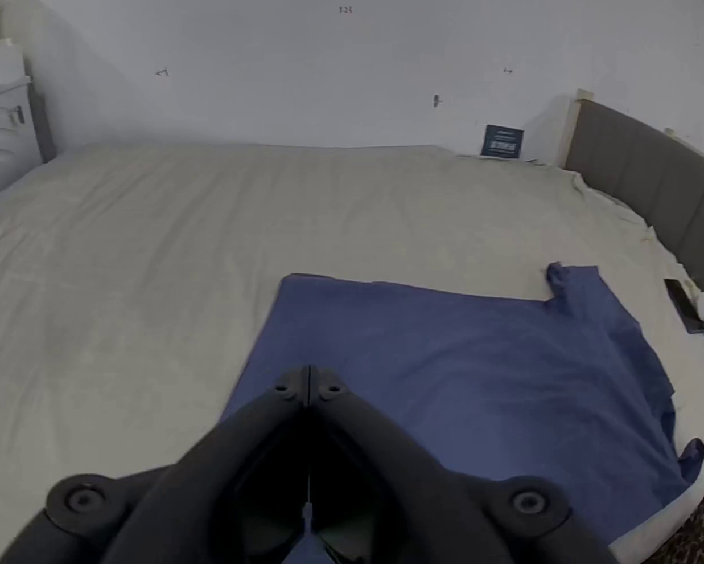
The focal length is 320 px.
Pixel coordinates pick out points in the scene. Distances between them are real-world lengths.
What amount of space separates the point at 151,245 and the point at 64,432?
1.162ft

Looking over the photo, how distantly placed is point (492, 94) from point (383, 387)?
112.0 cm

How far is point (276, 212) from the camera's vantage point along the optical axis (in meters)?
0.627

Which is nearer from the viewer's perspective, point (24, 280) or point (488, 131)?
point (24, 280)

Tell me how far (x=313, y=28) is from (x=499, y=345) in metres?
1.016

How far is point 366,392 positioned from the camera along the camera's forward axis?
0.360 meters

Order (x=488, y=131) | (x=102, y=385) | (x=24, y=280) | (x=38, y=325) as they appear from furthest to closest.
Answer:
(x=488, y=131)
(x=24, y=280)
(x=38, y=325)
(x=102, y=385)

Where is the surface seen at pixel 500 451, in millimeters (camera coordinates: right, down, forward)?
(170, 194, 315)

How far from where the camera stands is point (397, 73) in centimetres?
92.5

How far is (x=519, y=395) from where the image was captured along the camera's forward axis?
0.371 m

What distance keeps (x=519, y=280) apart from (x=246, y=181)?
64.0 cm

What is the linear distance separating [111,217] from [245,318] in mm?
424

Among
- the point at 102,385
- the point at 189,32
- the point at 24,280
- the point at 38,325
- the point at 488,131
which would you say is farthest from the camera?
the point at 488,131

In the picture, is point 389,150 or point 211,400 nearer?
point 211,400

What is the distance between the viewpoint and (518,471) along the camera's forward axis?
11.68 inches

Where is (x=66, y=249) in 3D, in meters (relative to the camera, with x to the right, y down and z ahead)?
(-0.532, -0.038, 0.445)

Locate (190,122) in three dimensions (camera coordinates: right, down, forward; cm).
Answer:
(-57.8, -56.4, 96.1)

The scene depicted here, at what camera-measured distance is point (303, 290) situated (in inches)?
18.35

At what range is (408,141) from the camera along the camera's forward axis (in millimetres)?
1088

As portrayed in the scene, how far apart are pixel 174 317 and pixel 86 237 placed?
1.030 feet

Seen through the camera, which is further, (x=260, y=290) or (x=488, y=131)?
(x=488, y=131)

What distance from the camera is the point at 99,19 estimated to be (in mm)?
629

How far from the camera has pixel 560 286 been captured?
511 mm
